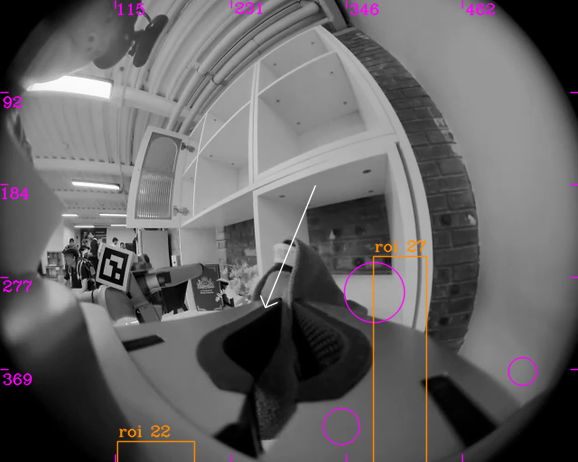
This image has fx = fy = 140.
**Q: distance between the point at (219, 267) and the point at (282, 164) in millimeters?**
About 706 mm.

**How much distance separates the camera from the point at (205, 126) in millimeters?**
About 561 mm.

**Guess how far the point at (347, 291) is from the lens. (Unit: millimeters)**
About 296 mm.

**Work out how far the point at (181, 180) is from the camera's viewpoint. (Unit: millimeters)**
About 680 mm.

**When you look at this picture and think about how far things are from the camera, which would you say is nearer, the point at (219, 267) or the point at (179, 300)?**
The point at (179, 300).

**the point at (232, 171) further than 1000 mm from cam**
No.

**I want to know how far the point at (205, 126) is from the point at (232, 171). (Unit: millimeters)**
About 304 mm.

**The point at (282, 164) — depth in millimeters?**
About 254 mm.

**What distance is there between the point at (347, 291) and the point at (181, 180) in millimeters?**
About 1013 mm.

